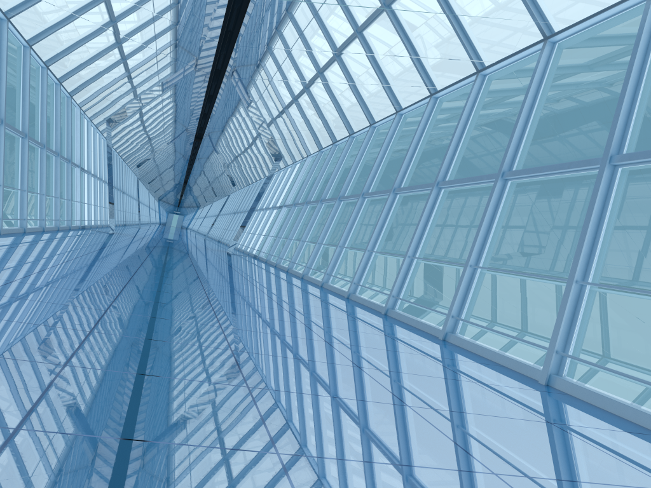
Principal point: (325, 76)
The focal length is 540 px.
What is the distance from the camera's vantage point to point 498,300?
35687 mm

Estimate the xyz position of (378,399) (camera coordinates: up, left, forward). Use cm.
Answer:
(-201, -33, 334)

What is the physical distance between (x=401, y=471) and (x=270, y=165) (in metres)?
25.0

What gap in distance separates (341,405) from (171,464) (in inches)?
54.9

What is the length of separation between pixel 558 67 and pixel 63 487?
162 feet

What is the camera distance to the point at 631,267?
140 ft

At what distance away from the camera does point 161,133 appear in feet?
65.0

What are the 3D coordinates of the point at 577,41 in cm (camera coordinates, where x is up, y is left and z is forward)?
(310, -2245, 4794)

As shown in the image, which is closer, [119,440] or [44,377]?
[119,440]

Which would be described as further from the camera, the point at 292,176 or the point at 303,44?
the point at 292,176

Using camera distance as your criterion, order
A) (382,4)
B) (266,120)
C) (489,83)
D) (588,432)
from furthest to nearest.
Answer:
(489,83) > (266,120) > (382,4) > (588,432)

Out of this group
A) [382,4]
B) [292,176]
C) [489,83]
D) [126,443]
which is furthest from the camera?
[489,83]

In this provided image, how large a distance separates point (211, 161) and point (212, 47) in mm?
16615

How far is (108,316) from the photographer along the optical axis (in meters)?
4.45

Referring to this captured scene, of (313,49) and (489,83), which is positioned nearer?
(313,49)

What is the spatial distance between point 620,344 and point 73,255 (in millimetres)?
44671

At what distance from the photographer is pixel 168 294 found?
21.1 feet

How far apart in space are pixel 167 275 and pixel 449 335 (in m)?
4.53

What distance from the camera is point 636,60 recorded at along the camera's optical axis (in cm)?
610

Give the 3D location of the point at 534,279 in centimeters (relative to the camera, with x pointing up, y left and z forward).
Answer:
(-1446, -1488, 3823)

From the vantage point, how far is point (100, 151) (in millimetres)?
21594

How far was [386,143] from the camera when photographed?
44.8 feet

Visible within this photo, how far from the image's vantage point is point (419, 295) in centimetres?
3055
